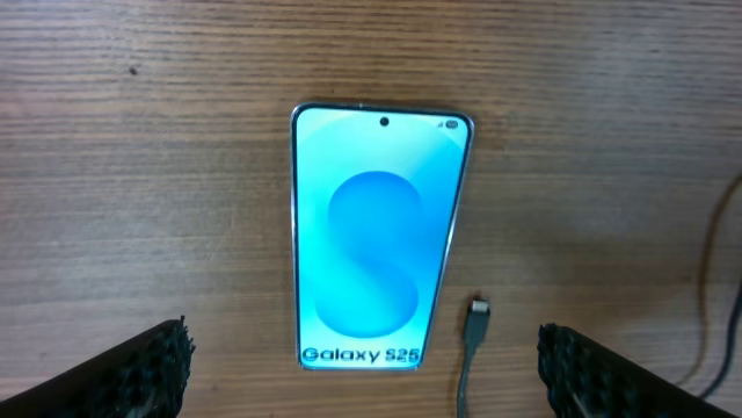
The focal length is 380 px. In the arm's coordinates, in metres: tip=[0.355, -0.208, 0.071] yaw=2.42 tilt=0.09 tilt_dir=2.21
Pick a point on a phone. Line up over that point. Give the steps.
Phone: pixel (377, 156)
Where the gripper would land: (354, 211)
Gap right in the picture ≈ 0.009 m
Gap up in the picture ≈ 0.024 m
Picture right, in the arm's axes = (cos(yaw), sin(yaw)) = (cos(2.42), sin(2.42)) = (-0.751, 0.661)
Picture up, in the arm's axes = (-sin(yaw), cos(yaw)) = (-0.661, -0.751)
Move = gap right * picture right + gap up * picture up = 0.009 * (-0.751, 0.661) + 0.024 * (-0.661, -0.751) = (-0.023, -0.012) m
New position = tip + move = (0.355, -0.208) + (-0.023, -0.012) = (0.332, -0.220) m
Distance to move = sqrt((-0.023)^2 + (-0.012)^2) = 0.026 m
Lined up before moving (within 0.02 m)? 0.026 >= 0.02, so no
